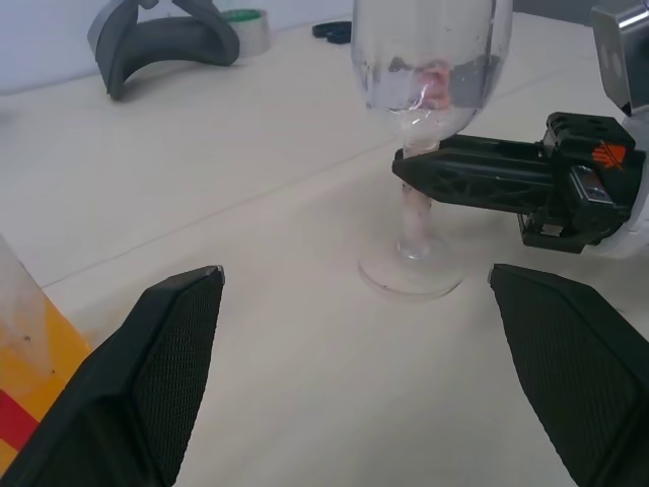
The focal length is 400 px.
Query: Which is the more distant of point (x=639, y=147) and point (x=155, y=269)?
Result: Point (x=155, y=269).
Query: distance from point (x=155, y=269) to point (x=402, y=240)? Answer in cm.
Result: Approximately 15.4 cm.
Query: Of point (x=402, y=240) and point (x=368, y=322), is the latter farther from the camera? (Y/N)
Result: N.
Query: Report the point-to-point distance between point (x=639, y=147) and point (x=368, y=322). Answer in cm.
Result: Approximately 14.3 cm.
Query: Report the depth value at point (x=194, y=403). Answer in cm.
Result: Approximately 7.8 cm.
